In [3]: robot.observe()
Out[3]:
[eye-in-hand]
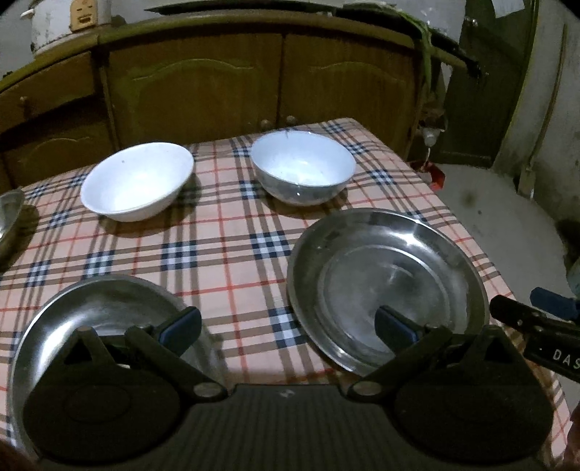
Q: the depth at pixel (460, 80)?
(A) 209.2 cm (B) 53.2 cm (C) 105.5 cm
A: C
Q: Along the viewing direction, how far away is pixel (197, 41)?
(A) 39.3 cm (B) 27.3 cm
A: A
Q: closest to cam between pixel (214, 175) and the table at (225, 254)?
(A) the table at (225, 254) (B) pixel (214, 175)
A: A
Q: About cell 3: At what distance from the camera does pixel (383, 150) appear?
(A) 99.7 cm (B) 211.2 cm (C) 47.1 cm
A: C
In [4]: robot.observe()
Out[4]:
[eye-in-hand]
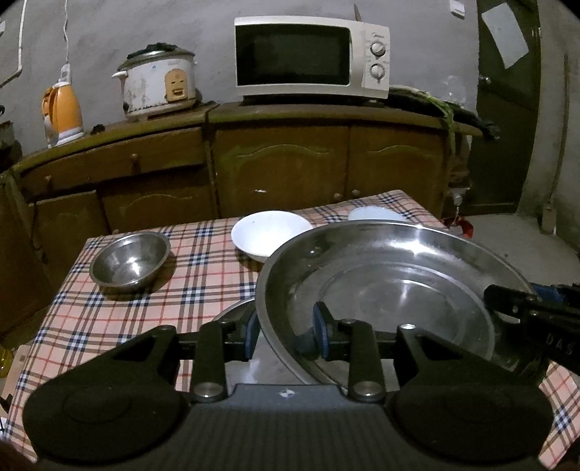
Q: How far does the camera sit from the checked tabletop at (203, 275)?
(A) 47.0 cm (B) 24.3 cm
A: A
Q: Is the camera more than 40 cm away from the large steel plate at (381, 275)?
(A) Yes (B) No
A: B
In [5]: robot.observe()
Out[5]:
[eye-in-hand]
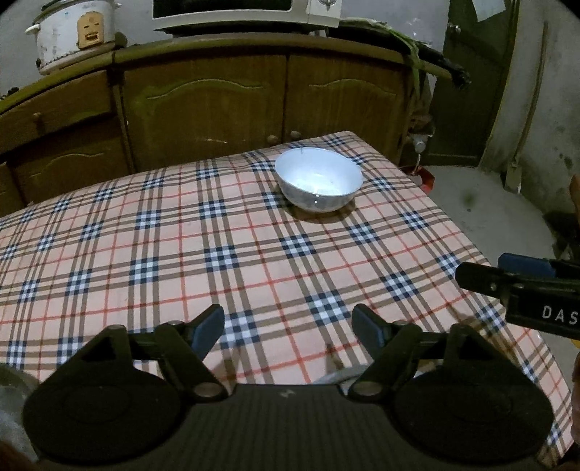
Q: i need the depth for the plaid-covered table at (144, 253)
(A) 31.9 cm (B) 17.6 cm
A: A
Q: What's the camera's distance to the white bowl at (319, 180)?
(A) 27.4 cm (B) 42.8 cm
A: B
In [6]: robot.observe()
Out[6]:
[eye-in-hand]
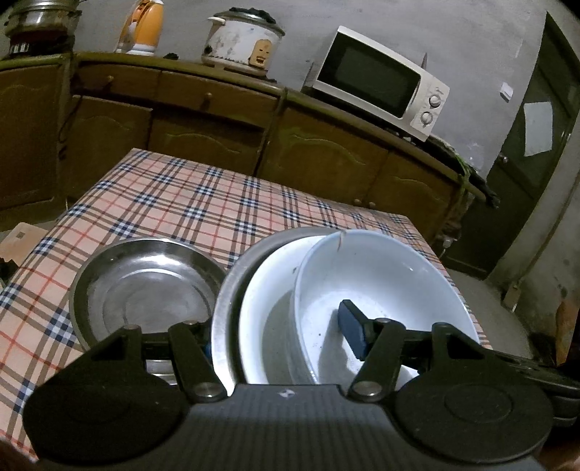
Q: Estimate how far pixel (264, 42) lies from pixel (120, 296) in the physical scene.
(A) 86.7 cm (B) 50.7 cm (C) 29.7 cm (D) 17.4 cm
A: A
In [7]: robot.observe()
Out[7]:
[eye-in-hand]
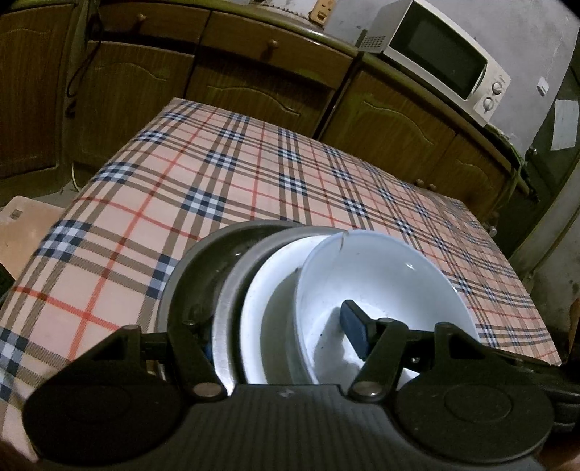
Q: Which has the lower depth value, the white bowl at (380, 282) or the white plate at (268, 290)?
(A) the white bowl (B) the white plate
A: B
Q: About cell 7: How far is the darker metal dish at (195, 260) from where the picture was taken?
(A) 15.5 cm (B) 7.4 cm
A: A
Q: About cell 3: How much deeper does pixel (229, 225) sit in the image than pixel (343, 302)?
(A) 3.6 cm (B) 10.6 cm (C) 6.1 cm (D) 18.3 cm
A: C
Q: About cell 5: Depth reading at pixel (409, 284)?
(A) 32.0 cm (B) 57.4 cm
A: A
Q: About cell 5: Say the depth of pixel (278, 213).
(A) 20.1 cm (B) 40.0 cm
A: B
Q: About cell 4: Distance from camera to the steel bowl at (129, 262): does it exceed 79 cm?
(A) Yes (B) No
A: B
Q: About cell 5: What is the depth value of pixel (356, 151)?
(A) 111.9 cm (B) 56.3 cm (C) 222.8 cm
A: B
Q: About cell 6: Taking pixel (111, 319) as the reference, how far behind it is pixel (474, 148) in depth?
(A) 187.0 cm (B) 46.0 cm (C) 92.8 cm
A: C
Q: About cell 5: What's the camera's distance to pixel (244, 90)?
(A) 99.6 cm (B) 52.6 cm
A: B
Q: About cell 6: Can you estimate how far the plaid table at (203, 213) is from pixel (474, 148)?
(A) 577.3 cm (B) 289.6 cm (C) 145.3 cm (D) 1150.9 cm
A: C
